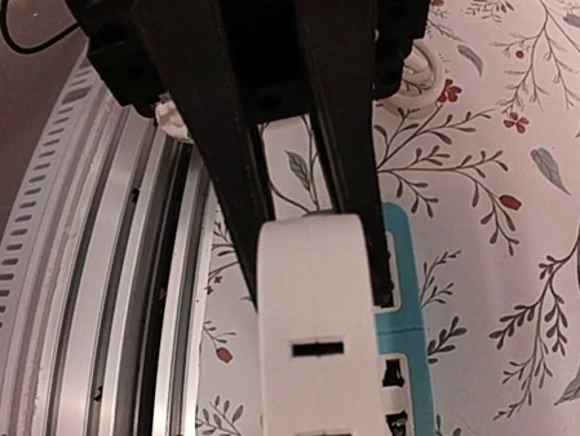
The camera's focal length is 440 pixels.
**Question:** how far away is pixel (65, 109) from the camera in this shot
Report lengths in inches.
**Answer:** It's 12.9 in away.

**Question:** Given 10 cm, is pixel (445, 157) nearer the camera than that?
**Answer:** No

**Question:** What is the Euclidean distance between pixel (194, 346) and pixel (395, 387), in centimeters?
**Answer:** Estimated: 10.7 cm.

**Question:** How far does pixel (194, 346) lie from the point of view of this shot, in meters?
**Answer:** Around 0.208 m.

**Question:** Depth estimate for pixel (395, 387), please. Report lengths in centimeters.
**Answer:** Maybe 14.1 cm.

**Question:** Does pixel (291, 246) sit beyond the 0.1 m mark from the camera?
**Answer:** No

